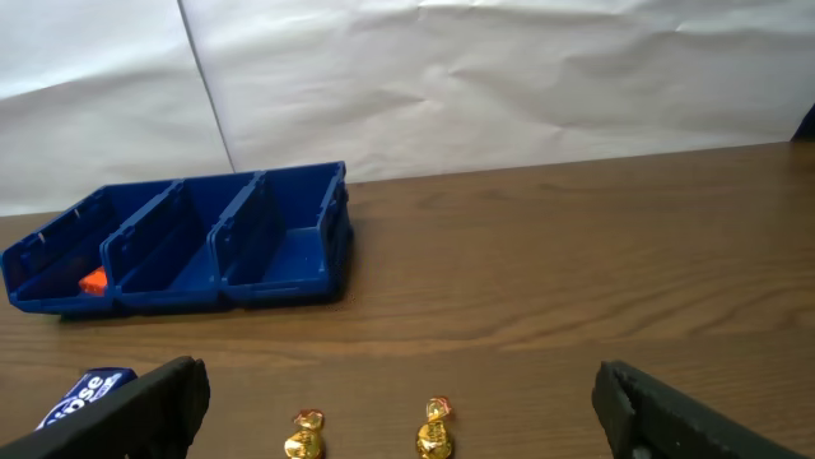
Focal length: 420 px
lateral correction for the blue rectangular mint pack at 103,380:
Left.
L/R offset from the gripper to the gold candy at 434,441:
Right: 16 millimetres.
forward gap from fingertips along the approach axis to the blue rectangular mint pack at 103,380:
140 millimetres.
the gold candy at 434,441 range from camera:
251 millimetres.
